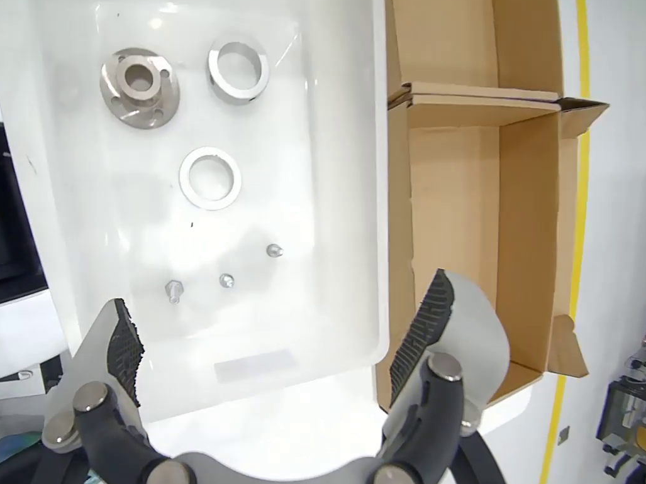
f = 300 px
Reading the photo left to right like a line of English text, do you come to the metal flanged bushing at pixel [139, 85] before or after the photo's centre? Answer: before
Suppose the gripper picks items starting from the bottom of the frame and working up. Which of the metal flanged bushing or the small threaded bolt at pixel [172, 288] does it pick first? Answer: the small threaded bolt
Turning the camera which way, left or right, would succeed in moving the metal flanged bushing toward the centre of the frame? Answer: left
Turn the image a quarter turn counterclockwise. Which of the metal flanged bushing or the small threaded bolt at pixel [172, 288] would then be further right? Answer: the small threaded bolt
